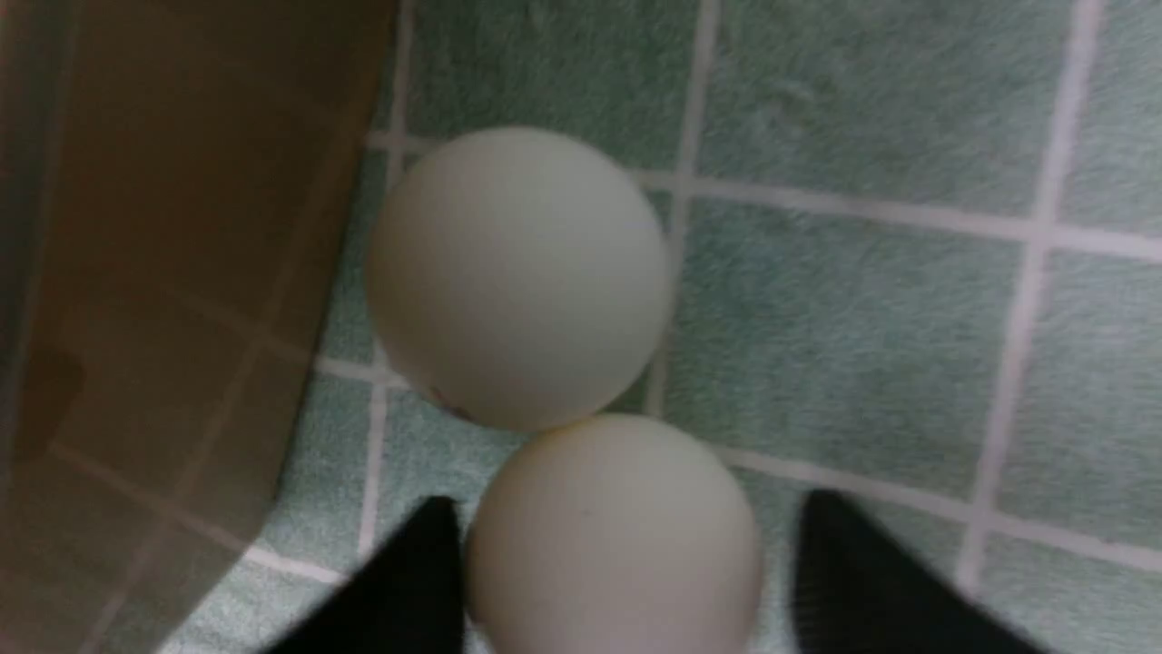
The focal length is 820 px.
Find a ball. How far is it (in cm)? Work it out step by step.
Position in the image: (615, 552)
Edges: (468, 534), (757, 534)
Size in the image = 757 - 468 = 289 px
Real size: about 3.8 cm
Depth = focal length * real size / size in the image = 820 * 3.8 / 289 = 10.8 cm
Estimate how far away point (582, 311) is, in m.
0.099
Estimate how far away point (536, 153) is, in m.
0.101
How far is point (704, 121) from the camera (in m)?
0.124
